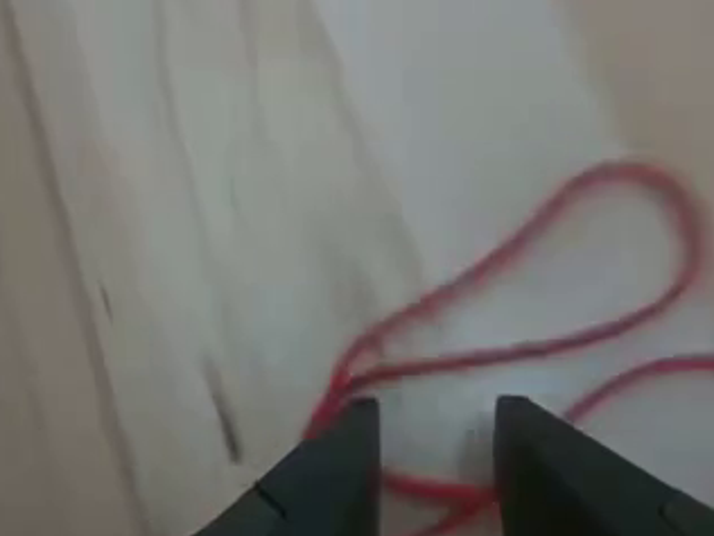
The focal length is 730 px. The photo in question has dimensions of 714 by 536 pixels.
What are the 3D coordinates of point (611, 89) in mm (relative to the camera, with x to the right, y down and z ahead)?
(47, -32, 135)

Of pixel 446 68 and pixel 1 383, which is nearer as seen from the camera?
pixel 1 383

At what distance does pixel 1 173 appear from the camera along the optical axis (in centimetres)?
12.8

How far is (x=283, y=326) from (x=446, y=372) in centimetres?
2.7

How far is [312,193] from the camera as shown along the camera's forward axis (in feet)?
0.417

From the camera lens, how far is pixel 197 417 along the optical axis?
11.4 centimetres

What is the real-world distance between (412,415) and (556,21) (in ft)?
0.260

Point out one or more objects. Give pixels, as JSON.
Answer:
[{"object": "strands", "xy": [439, 487]}, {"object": "red rubber band", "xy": [550, 349]}]

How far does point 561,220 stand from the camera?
0.126 metres

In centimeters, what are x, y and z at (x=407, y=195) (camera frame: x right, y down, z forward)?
(0.9, -1.2, 12.7)

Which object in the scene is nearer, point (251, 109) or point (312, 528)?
point (312, 528)

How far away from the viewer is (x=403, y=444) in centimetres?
11.3

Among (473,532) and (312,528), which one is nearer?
(312,528)

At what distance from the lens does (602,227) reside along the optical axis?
0.126 metres

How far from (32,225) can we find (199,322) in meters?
0.034

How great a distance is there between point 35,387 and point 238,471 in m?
0.035

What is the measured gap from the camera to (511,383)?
4.58 inches

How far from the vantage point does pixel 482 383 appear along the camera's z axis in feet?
0.381
